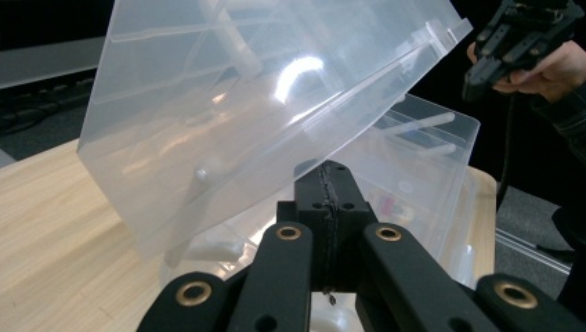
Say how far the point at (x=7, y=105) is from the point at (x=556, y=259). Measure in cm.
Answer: About 282.2cm
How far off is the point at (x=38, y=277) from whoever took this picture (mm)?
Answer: About 288mm
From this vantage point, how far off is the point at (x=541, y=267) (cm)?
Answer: About 121.6cm
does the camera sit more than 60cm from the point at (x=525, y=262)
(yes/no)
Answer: Yes
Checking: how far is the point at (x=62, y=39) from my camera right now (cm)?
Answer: About 149.9cm
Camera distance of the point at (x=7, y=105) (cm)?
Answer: About 165.3cm
